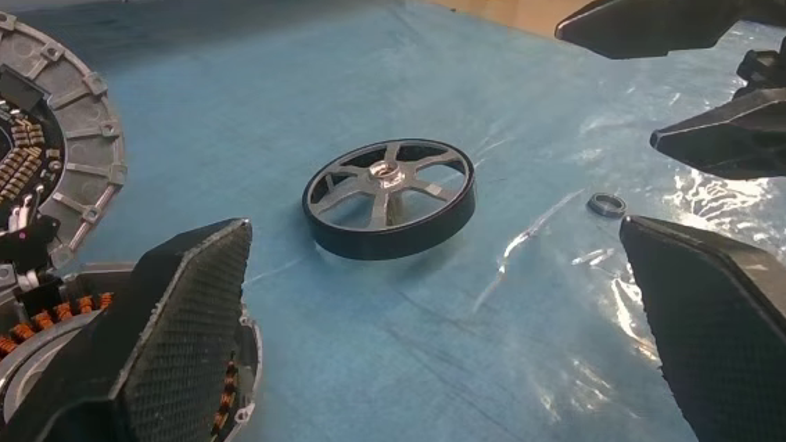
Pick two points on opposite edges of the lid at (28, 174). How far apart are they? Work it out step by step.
Physical span ≈ 9.0 cm
Edge pixels: (28, 27), (28, 287)
Span in pixels = 287 − 27 = 260 px
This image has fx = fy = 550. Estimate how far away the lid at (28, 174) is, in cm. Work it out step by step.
Depth = focal length × physical span ÷ span in pixels = 550 × 9.0 ÷ 260 = 19.0 cm
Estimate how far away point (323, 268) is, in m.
0.244
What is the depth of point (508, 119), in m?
0.397
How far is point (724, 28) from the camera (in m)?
0.224
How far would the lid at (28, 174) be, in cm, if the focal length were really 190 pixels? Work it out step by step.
Depth = focal length × physical span ÷ span in pixels = 190 × 9.0 ÷ 260 = 6.6 cm
